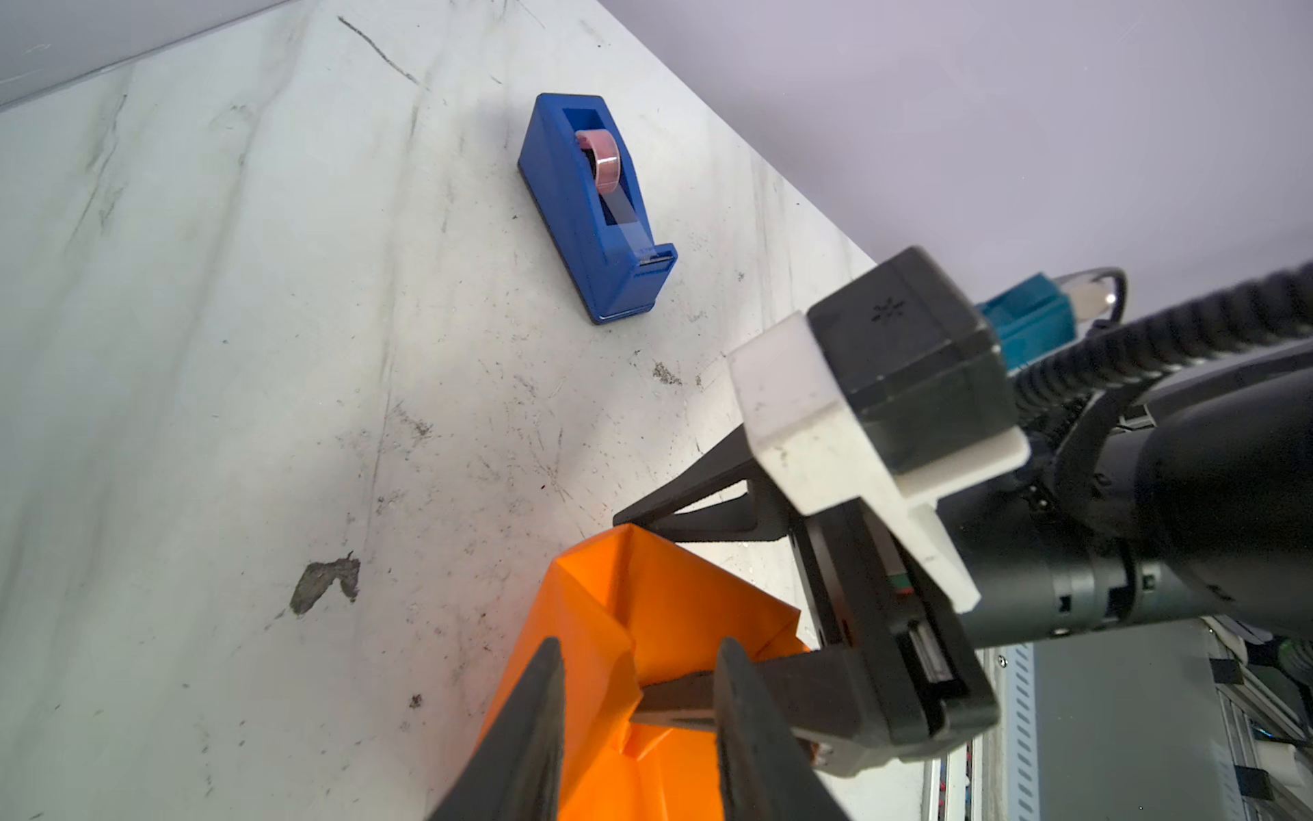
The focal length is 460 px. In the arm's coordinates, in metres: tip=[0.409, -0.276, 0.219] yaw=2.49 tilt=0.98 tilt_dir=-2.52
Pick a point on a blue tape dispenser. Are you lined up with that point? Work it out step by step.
Blue tape dispenser: pixel (576, 166)
Where the gripper would land if it went straight down: (495, 658)
Offset right in the picture ≈ 0.008 m
Offset up in the picture ≈ 0.291 m
Picture right, in the arm's axes = (cos(yaw), sin(yaw)) = (cos(2.49), sin(2.49)) = (-0.795, 0.606)
Picture up, in the arm's axes = (-sin(yaw), cos(yaw)) = (-0.606, -0.795)
Move = offset right × picture right + offset up × picture up = 0.008 × (-0.795, 0.606) + 0.291 × (-0.606, -0.795) = (-0.183, -0.226) m
New position = tip + move = (0.409, -0.276) + (-0.183, -0.226) = (0.226, -0.502) m
Distance to move = √((-0.183)² + (-0.226)²) = 0.291 m
Lined up (within 0.02 m)? 0.291 ≥ 0.02, so no
